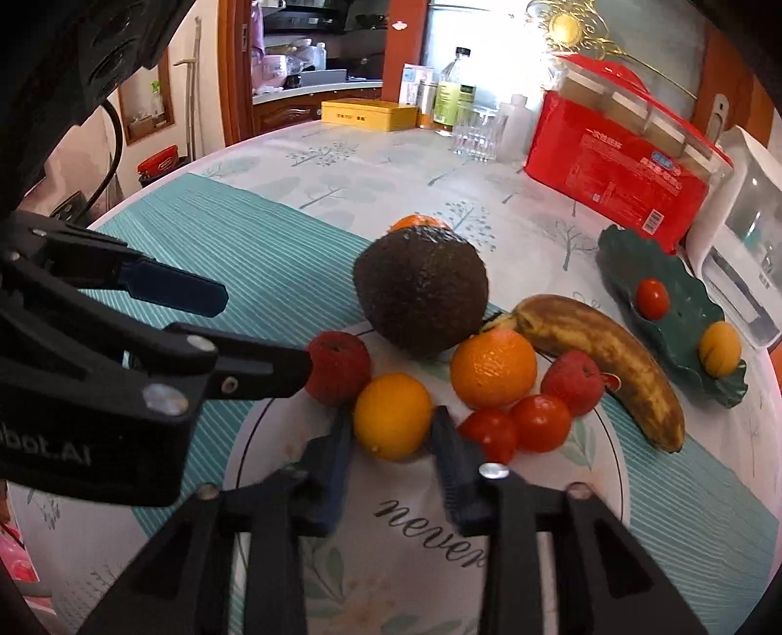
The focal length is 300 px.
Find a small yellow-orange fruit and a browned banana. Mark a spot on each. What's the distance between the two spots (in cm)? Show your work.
Small yellow-orange fruit: at (393, 413), depth ≈ 10.4 cm
Browned banana: at (606, 352), depth ≈ 13.6 cm
Gap in the image plane ≈ 12.1 cm
Depth gap = 13.6 - 10.4 = 3.2 cm
Straight-line distance = sqrt(gap in the image plane^2 + depth gap^2) = sqrt(12.1^2 + 3.2^2) = 12.5 cm
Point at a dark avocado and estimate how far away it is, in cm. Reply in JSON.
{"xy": [420, 288], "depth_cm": 12.1}
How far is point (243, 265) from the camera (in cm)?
19.2
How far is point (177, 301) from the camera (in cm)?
11.2
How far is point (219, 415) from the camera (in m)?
0.124
